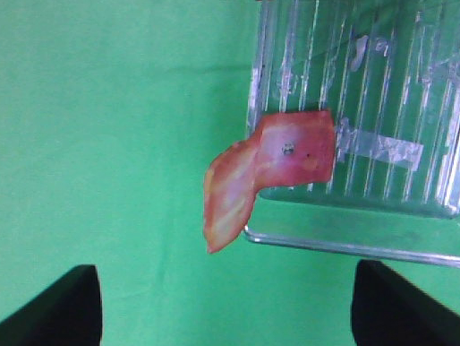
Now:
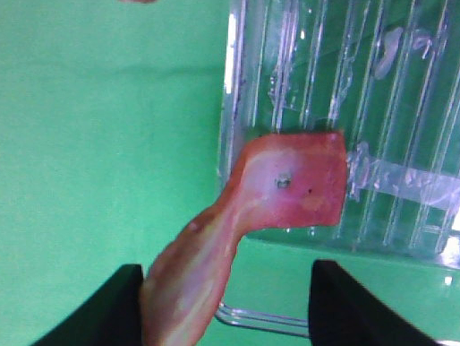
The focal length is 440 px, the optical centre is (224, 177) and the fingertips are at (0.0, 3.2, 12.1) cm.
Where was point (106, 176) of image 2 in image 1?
[155, 151]
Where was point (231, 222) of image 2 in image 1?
[254, 168]
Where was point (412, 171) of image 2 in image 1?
[380, 138]
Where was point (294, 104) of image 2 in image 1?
[295, 91]
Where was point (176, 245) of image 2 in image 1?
[223, 157]
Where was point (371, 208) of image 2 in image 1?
[353, 168]
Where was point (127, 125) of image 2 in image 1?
[173, 111]
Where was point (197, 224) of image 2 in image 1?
[238, 145]
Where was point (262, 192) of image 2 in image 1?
[273, 157]
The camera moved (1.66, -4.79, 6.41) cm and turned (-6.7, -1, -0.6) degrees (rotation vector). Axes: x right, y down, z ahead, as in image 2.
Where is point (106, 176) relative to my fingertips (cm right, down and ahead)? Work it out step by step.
In image 1: (155, 151)
Lens distortion: small
Corrected for the turn = (155, 151) rotated by (6.7, 1, 0.6) degrees = (162, 98)
Parallax in y = 98 - 176 = -78 px
Pixels from centre = 98 - 177 = -79 px
Depth = (focal length × move down - pixels from centre × move ahead) / parallax = (440 × (-4.79) - (-79) × 6.41) / (-78) = (-2107.6 - (-506.39)) / (-78) = -1601.21 / (-78) = 20.5 cm
Right of the camera = (x - centre x) × depth / focal length = (106 - 224) × 20.5 / 440 = -5.5 cm
Down from the camera = (y - centre y) × depth / focal length = (176 - 177) × 20.5 / 440 = 0.0 cm
From the fingertips = (right, down, depth) - fingertips = (-5.5, 0.0, 20.5) - (0.0, 3.2, 12.1) = (-5.5, -3.2, 8.4) cm
Between the fingers? no
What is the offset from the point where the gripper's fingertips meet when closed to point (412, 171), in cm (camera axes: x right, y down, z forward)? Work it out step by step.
In image 1: (380, 138)
Lens distortion: small
Corrected for the turn = (380, 138) rotated by (6.7, 1, 0.6) degrees = (392, 87)
Parallax in y = 87 - 171 = -84 px
Pixels from centre = 87 - 177 = -90 px
Depth = (focal length × move down - pixels from centre × move ahead) / parallax = (440 × (-4.79) - (-90) × 6.41) / (-84) = (-2107.6 - (-576.9)) / (-84) = -1530.7 / (-84) = 18.2 cm
Right of the camera = (x - centre x) × depth / focal length = (412 - 224) × 18.2 / 440 = 7.8 cm
Down from the camera = (y - centre y) × depth / focal length = (171 - 177) × 18.2 / 440 = -0.2 cm
From the fingertips = (right, down, depth) - fingertips = (7.8, -0.2, 18.2) - (0.0, 3.2, 12.1) = (7.8, -3.4, 6.1) cm
Between the fingers? no
